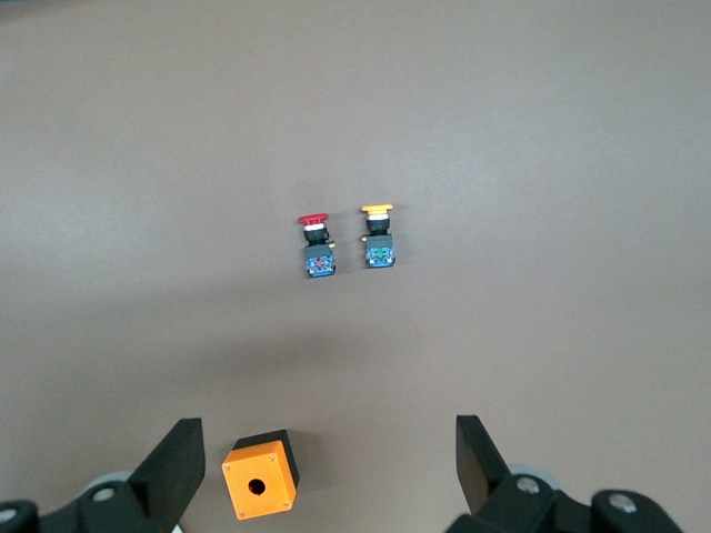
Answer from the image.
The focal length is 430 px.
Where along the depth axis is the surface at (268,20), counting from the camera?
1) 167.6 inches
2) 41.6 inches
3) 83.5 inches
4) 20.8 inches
4) 20.8 inches
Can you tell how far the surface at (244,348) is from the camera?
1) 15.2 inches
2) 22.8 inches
2) 22.8 inches
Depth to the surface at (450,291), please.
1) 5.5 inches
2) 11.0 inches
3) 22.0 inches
3) 22.0 inches
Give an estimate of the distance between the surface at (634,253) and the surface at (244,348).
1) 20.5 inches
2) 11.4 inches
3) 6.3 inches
1) 20.5 inches
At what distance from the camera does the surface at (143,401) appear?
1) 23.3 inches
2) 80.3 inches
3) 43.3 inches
1) 23.3 inches
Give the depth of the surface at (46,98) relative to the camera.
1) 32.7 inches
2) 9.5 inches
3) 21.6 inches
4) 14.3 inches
3) 21.6 inches
